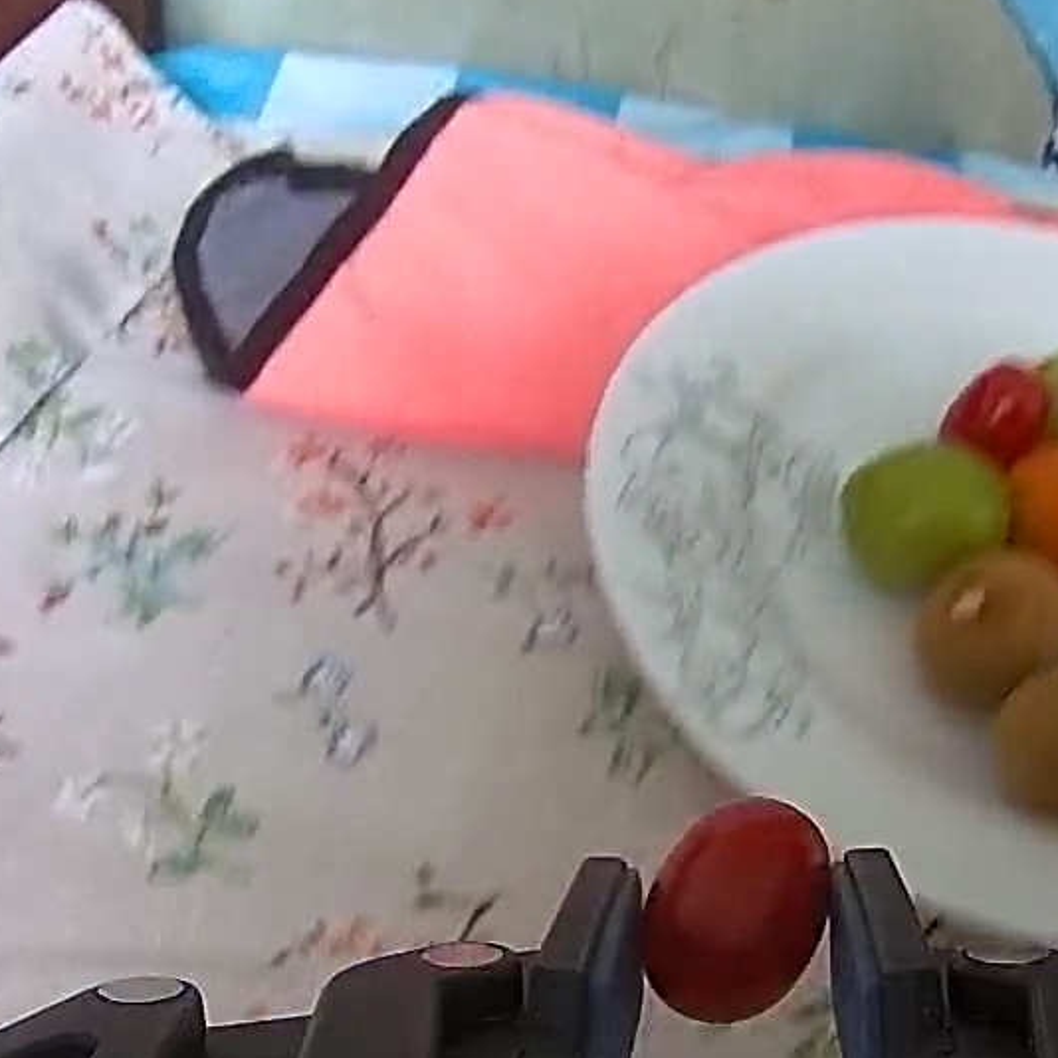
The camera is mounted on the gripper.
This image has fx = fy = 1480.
**To pass between the green fruit at pixel 918,512 and the small red tomato at pixel 741,896 without going around either, which side of the green fruit at pixel 918,512 should the fingers skim past, right or left?**
left

**If the aim is to nudge the small red tomato at pixel 741,896 so it ends up further from the green fruit at pixel 918,512, should the gripper contact the small red tomato at pixel 741,896 on its left or right side from the camera's perspective?**
right

